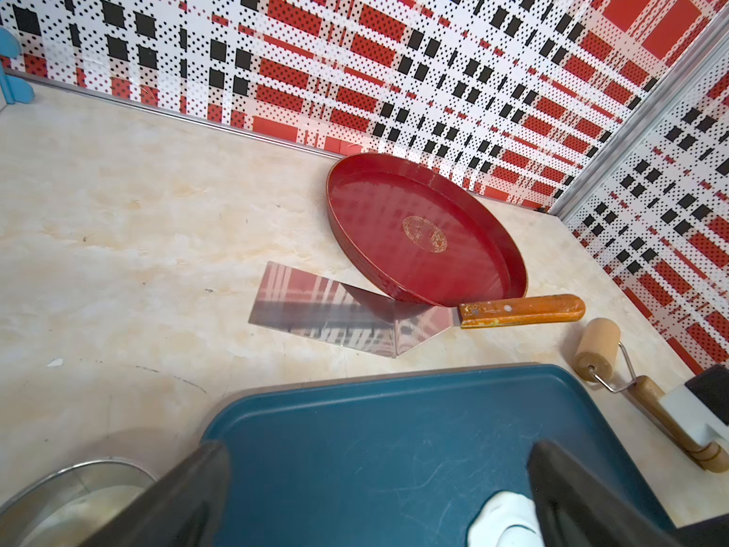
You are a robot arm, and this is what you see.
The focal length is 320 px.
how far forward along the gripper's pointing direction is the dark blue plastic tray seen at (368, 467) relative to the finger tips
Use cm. 7.7cm
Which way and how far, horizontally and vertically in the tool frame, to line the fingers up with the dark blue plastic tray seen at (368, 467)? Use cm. left by 0.4cm, down by 11.6cm
